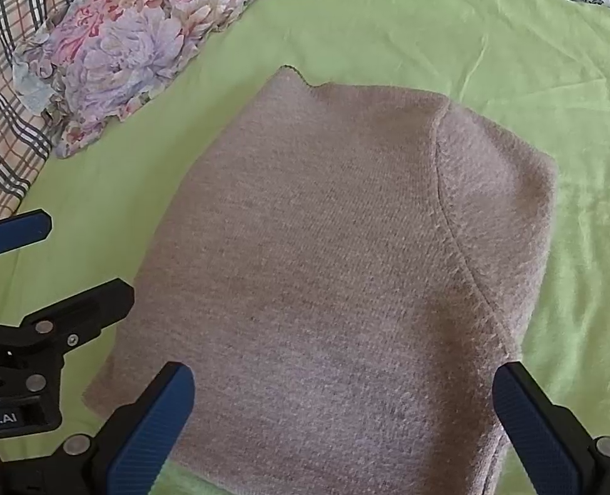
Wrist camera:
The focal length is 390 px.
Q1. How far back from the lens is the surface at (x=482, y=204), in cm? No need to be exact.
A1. 20 cm

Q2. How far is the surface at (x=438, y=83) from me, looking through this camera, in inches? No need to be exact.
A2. 13 in

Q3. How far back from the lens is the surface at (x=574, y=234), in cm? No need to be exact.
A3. 22 cm

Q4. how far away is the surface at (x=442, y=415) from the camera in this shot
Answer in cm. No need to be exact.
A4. 14 cm

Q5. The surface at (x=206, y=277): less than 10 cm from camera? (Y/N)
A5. N

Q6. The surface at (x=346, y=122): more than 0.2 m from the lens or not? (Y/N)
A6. Y

